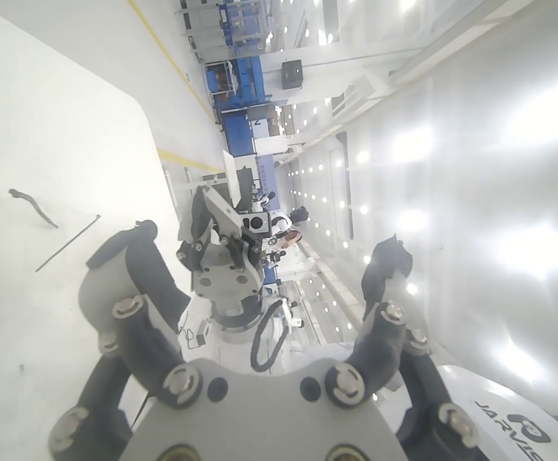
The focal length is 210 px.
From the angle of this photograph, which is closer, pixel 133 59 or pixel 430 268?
pixel 133 59

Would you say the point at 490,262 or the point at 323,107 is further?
the point at 323,107

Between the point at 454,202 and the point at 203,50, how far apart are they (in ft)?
22.92

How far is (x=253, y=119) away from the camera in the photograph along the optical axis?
6.78m

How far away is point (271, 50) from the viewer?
6561 millimetres

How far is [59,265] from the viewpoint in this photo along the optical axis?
0.27 metres

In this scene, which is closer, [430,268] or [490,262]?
[490,262]

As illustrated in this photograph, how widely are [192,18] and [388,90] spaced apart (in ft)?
17.62

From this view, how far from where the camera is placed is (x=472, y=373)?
15.79 inches

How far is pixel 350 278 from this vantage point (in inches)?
324.96

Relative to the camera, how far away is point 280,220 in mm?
2536

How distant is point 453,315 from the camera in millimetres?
5929

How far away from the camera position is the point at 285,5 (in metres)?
5.95

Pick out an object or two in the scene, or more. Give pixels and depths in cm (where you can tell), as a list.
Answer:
- zip tie (67, 244)
- table (44, 126): 29.2 cm

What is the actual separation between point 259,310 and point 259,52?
7075mm

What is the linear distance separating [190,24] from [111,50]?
4.11 metres

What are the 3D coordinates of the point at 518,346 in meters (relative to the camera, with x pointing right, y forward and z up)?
(5.118, 4.807, -2.498)

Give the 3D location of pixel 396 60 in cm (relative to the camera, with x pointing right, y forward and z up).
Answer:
(335.1, 647.7, 484.4)
